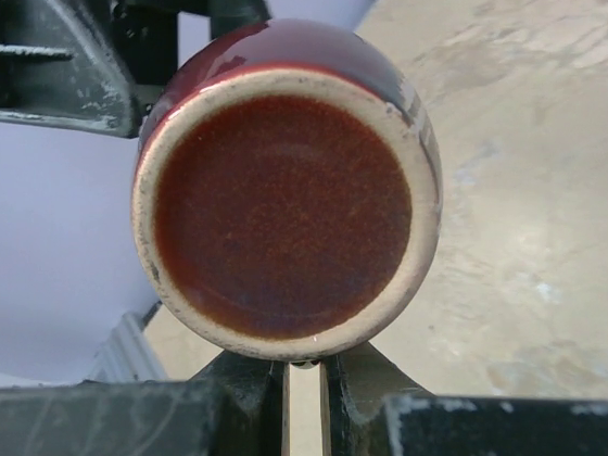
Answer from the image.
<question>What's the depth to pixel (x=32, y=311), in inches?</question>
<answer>about 28.1 inches</answer>
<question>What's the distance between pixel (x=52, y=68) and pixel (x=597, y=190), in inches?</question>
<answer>about 16.4 inches</answer>
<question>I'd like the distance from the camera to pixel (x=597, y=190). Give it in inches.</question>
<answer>about 15.8 inches</answer>
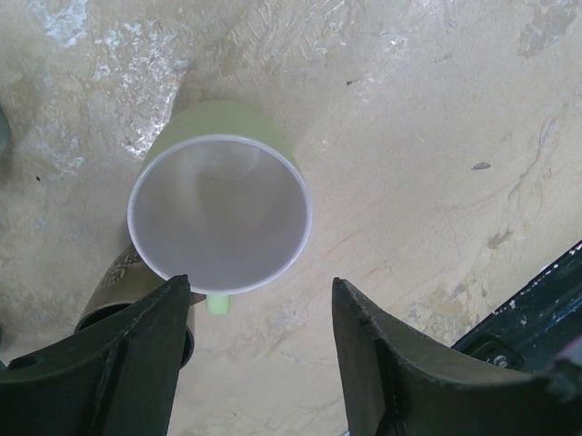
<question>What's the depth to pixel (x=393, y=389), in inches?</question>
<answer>about 2.8 inches</answer>
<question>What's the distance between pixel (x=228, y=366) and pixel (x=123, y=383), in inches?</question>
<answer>about 12.0 inches</answer>
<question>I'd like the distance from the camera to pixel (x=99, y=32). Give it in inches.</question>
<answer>about 8.5 inches</answer>
